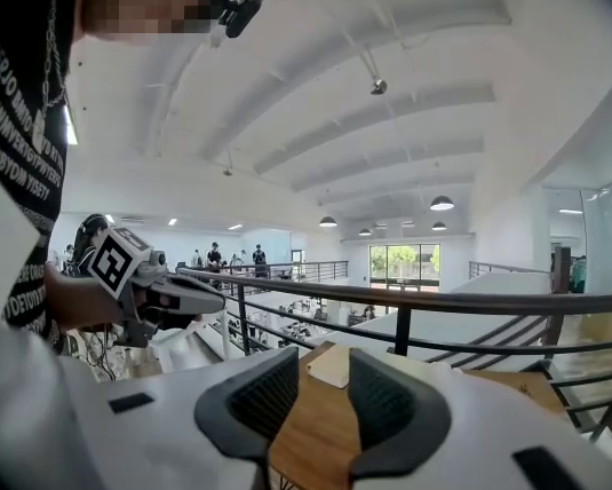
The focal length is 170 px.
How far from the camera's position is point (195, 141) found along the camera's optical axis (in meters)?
3.075

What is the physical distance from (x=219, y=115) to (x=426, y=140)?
4098 millimetres

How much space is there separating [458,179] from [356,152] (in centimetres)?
314.1

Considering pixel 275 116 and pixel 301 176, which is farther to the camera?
pixel 301 176

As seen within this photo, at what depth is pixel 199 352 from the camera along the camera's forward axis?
6.183 ft

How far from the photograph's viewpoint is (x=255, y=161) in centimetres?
440.2

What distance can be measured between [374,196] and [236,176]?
4.193m

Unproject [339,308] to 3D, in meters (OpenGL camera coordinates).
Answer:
(1.586, -3.092, -7.948)

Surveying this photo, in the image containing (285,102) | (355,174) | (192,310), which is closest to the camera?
(192,310)

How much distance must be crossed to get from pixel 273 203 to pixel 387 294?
5.001 meters

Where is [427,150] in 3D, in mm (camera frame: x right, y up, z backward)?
(2760, 2292, -3258)

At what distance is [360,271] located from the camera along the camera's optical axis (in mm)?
6528

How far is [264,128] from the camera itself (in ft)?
10.314

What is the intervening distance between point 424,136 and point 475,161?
172.7cm

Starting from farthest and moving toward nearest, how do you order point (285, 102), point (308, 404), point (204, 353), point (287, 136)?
point (287, 136)
point (285, 102)
point (204, 353)
point (308, 404)

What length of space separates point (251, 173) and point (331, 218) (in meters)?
2.598

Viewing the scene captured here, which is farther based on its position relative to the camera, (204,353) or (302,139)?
(302,139)

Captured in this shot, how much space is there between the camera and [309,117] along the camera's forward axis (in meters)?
2.881

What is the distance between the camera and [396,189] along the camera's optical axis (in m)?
4.885

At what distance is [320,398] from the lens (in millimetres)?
421

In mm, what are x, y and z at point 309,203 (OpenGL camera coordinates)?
(107, 1472, -6057)

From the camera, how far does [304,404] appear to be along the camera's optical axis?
1.317ft
